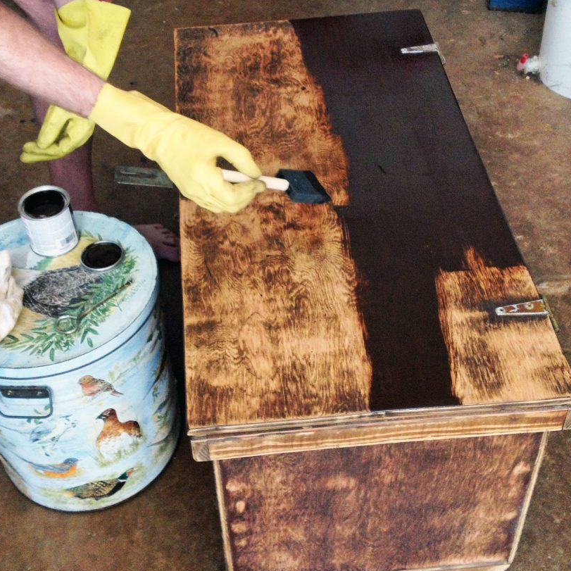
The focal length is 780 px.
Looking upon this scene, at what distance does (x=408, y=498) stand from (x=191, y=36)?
1.21 meters

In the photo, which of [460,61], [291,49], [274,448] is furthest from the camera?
[460,61]

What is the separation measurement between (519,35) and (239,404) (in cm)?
219

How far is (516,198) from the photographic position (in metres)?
2.22

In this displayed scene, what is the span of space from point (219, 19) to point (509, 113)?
118 centimetres

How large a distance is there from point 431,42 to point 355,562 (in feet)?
3.91

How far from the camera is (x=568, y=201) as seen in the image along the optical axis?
2208mm

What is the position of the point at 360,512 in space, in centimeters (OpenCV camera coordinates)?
(13, 39, 134)

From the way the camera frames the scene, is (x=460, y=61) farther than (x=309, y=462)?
Yes

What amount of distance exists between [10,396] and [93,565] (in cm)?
43

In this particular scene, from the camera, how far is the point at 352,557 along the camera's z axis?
1428mm

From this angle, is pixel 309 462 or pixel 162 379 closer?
pixel 309 462

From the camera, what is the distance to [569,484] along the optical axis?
162cm

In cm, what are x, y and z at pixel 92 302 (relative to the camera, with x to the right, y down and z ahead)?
(-33, 3, 135)

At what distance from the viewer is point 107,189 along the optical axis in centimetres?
229

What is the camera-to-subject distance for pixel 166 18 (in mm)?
2981

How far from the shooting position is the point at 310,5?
3.03 meters

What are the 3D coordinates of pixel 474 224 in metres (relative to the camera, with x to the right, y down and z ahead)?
(0.34, -0.11, 1.42)

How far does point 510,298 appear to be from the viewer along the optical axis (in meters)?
1.29

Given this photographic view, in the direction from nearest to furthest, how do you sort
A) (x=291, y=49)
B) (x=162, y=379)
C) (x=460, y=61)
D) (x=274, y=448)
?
(x=274, y=448) → (x=162, y=379) → (x=291, y=49) → (x=460, y=61)

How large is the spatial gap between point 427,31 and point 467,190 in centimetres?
60

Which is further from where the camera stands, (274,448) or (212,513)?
(212,513)

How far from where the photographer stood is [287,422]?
1.14 metres
